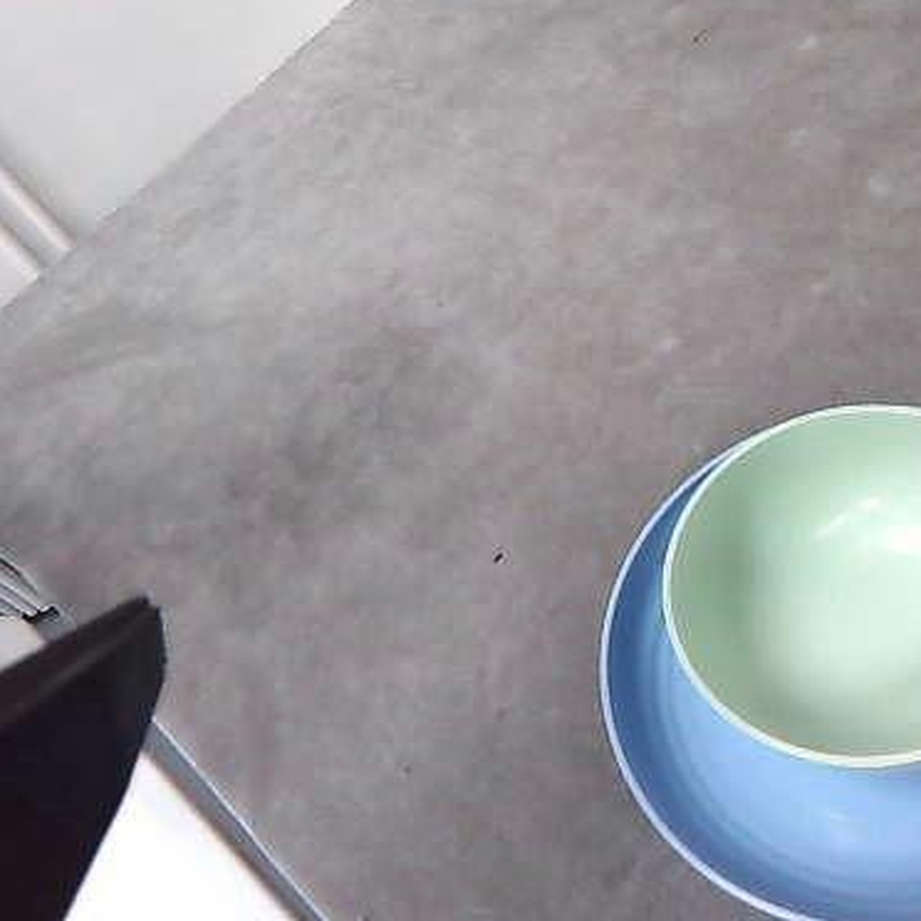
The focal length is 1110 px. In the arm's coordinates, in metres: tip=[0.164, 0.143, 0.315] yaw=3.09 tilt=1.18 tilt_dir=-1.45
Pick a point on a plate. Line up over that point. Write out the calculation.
Plate: at (875, 850)
Spot straight below the gripper: below the picture
Error right in the picture ≈ -0.009 m
Error up in the picture ≈ 0.082 m
Picture right, in the arm's axes = (cos(yaw), sin(yaw)) = (cos(3.09), sin(3.09)) = (-0.999, 0.052)
Picture up, in the arm's axes = (-sin(yaw), cos(yaw)) = (-0.052, -0.999)
Move = error right * picture right + error up * picture up = -0.009 * (-0.999, 0.052) + 0.082 * (-0.052, -0.999) = (0.005, -0.082) m
New position = tip + move = (0.164, 0.143) + (0.005, -0.082) = (0.169, 0.061) m
Length of the move = sqrt(0.005^2 + (-0.082)^2) = 0.082 m
Lined up before the move (within 0.02 m)? 0.082 >= 0.02, so no
